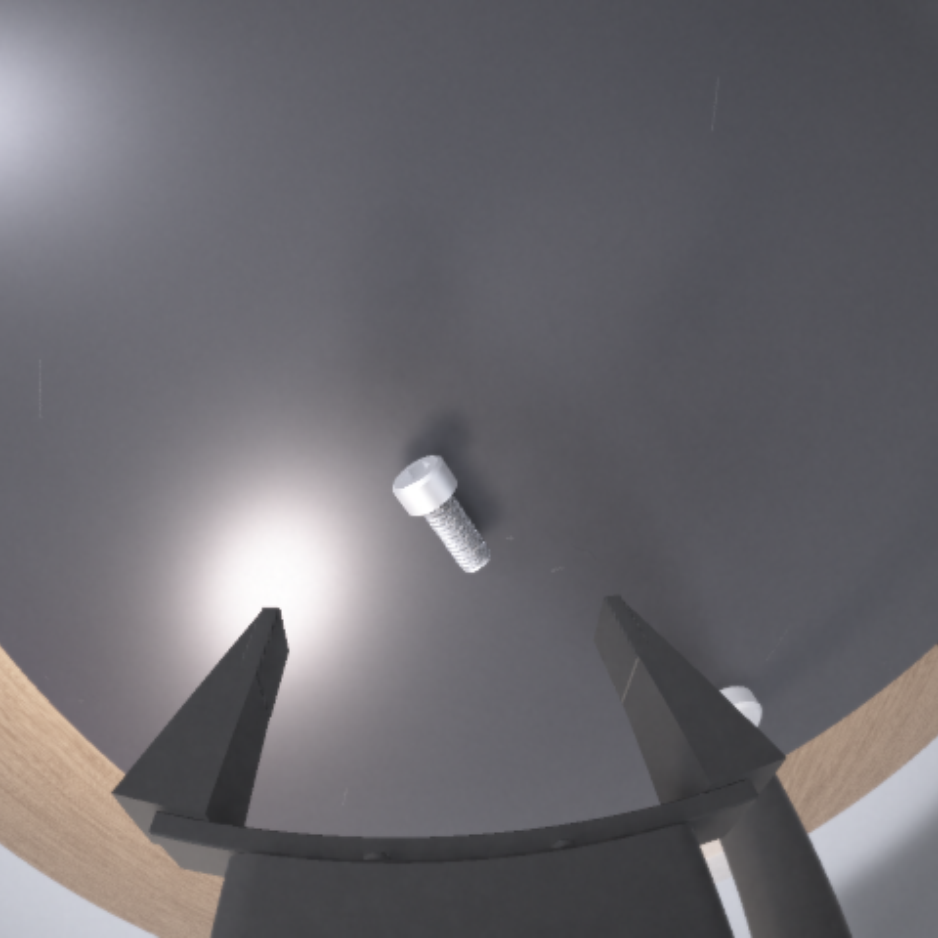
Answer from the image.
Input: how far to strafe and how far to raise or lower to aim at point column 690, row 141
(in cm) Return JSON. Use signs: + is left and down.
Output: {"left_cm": -11.4, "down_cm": -17.6}
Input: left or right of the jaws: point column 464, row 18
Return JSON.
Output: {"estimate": "right"}
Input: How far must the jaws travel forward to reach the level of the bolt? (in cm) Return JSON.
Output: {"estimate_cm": 6.6}
